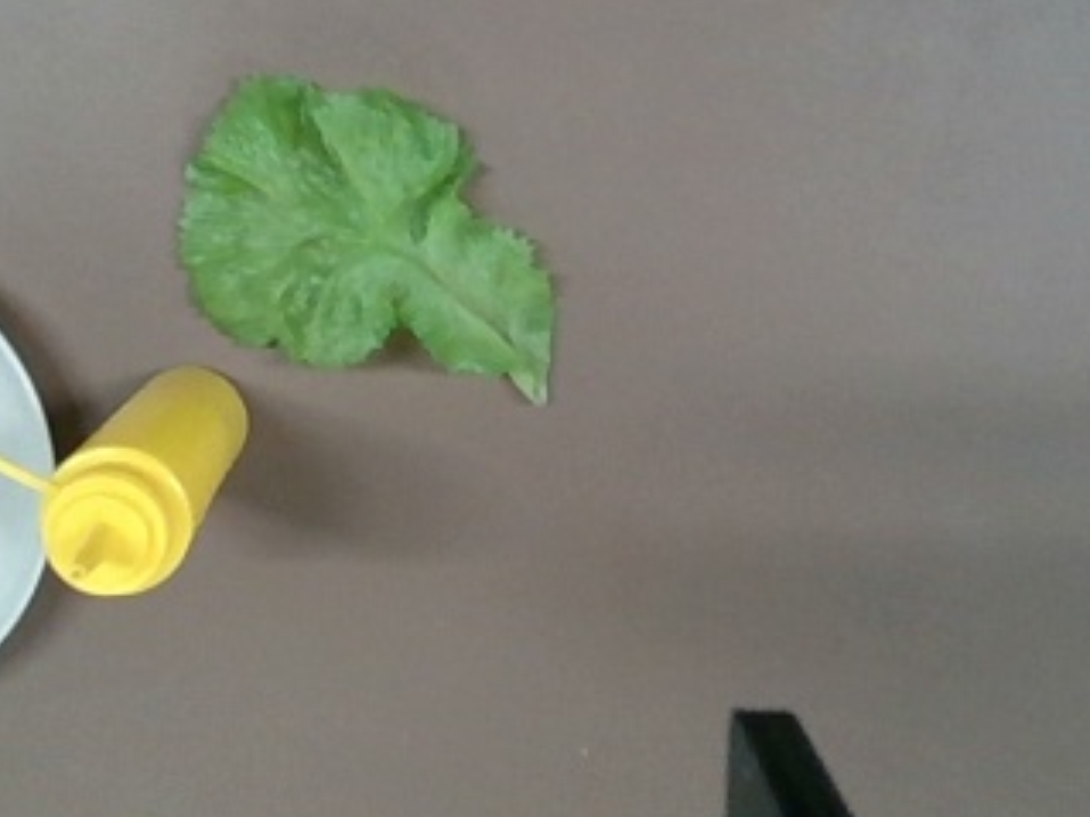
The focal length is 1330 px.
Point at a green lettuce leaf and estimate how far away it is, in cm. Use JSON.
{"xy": [329, 227], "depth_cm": 53.4}
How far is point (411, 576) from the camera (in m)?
0.56
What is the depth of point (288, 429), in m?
0.55
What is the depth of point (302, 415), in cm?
54.9
